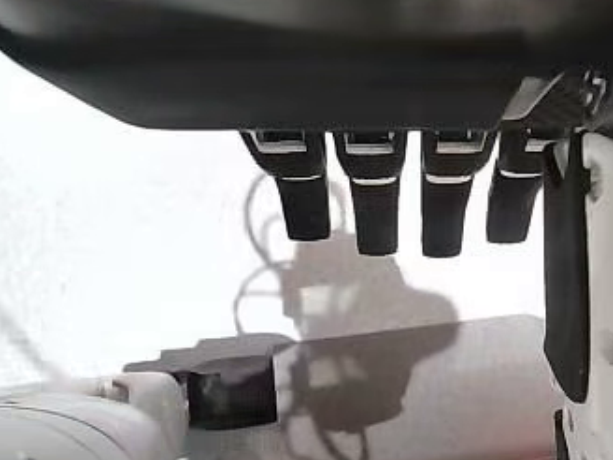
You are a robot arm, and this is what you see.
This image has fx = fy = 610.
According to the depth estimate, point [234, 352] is 0.593 m from the camera.
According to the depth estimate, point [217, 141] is 0.637 m from the camera.
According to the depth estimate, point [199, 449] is 0.575 m from the camera.
